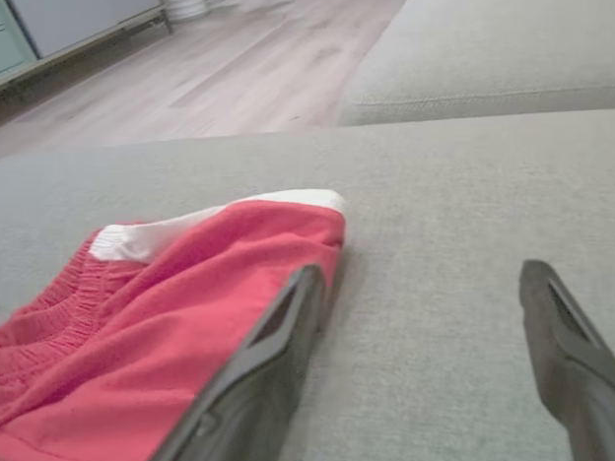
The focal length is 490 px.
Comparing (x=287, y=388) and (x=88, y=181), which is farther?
(x=88, y=181)

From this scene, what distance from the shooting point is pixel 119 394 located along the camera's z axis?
0.199 m

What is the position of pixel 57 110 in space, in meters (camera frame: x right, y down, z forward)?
(-0.981, -0.480, 2.195)

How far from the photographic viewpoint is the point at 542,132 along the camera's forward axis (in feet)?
1.113

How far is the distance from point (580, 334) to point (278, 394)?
54 mm

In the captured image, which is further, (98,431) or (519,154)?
(519,154)

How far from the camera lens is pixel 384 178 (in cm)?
33.4

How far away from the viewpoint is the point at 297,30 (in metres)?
2.459

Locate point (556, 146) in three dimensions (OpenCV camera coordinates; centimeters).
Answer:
(17.5, -6.1, 31.8)

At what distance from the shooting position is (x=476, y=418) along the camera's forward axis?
6.97 inches

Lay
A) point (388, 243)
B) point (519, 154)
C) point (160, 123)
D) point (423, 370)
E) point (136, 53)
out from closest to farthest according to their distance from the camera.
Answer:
point (423, 370) → point (388, 243) → point (519, 154) → point (160, 123) → point (136, 53)

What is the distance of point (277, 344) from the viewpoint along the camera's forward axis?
0.283 ft

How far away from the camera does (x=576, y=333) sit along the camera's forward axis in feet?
0.260

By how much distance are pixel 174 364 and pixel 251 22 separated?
290.5cm

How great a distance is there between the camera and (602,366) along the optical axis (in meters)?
0.071

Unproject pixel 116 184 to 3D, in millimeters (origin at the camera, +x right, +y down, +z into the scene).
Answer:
(-155, -38, 447)

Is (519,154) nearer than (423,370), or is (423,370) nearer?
(423,370)

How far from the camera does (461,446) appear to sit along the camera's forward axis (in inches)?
6.75

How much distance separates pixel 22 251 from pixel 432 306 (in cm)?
30.5

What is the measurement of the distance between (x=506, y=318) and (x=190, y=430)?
17.1 centimetres

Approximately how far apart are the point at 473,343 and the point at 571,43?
1.628ft

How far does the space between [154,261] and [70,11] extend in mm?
2574

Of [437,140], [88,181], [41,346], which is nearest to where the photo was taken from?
[41,346]
